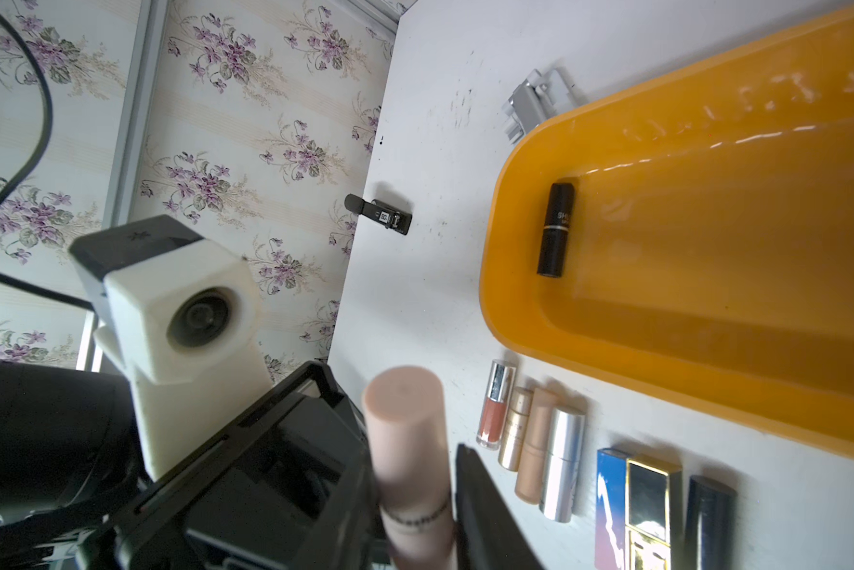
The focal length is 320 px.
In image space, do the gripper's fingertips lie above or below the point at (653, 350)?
below

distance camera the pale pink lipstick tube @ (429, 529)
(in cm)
approximately 8.0 cm

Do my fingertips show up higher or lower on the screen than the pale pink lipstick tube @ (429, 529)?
higher

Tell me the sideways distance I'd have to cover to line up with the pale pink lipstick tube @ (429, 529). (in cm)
right: 0.5 cm

